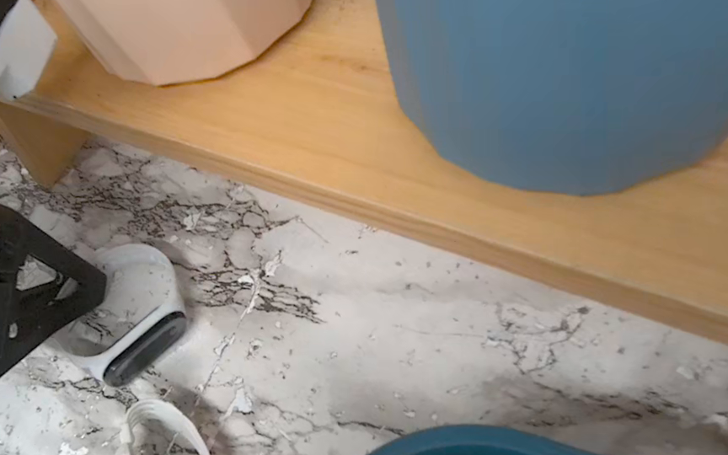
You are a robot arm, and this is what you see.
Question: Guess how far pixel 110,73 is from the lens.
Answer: 24 cm

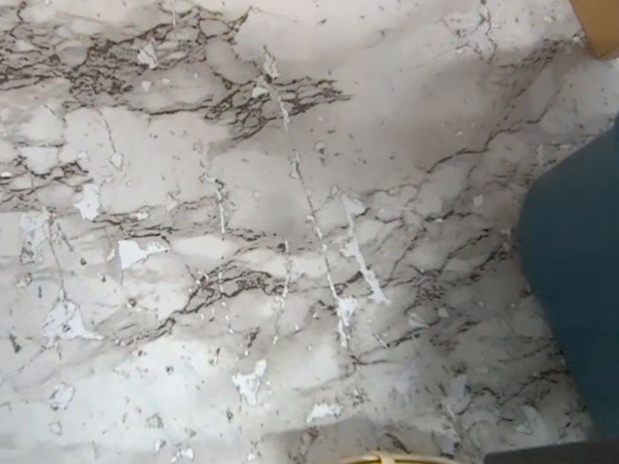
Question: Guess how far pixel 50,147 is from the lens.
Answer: 21 cm

